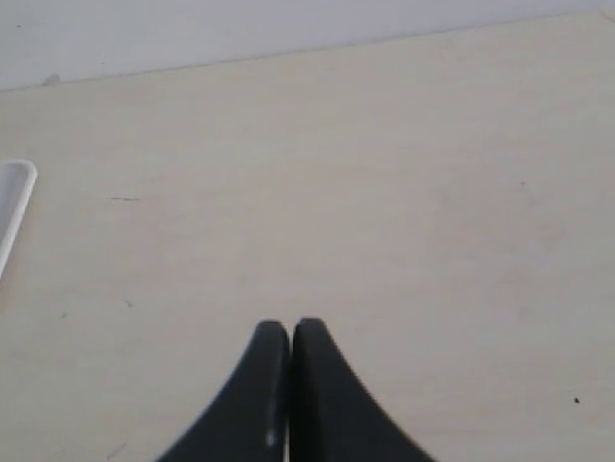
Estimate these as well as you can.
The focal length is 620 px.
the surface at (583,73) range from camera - 55.3 centimetres
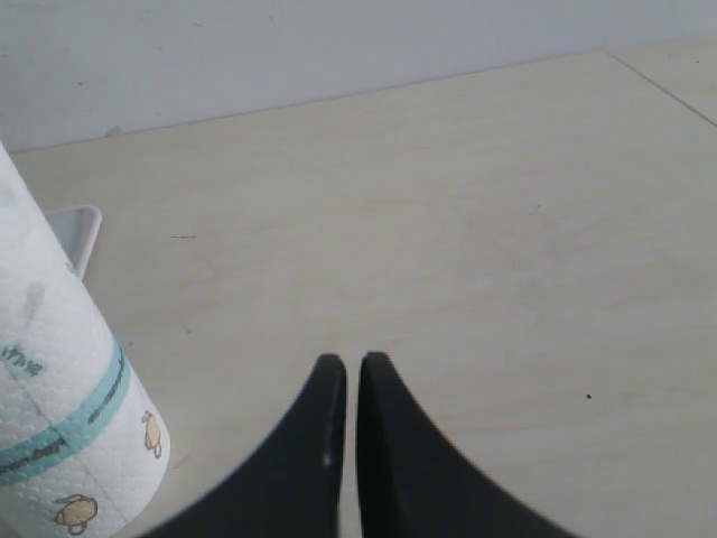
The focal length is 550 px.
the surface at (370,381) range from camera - 10.3 centimetres
